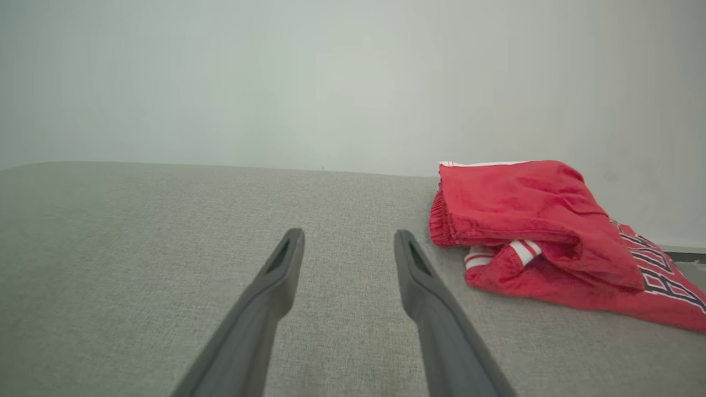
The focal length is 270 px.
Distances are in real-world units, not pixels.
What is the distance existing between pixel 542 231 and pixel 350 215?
0.18 metres

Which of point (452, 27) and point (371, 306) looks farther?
point (452, 27)

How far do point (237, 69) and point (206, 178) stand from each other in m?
0.31

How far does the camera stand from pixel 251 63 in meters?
0.56

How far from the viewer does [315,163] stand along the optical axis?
0.64 m

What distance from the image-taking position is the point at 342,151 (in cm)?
62.2

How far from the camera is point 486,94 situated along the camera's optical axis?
528 mm

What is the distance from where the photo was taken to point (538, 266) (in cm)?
21.3

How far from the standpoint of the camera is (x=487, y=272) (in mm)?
213

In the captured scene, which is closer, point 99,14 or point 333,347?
point 333,347

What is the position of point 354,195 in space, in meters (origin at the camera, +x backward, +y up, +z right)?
(-0.355, 0.004, 0.003)

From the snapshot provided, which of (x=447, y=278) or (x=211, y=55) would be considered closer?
(x=447, y=278)

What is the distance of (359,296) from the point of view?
0.22m

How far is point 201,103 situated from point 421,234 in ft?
1.95

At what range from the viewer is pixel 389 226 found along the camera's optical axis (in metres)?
0.30

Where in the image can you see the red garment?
(524, 220)

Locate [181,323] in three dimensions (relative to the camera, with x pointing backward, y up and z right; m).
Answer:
(-0.189, -0.089, -0.121)

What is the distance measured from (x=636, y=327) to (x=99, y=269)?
1.492 ft
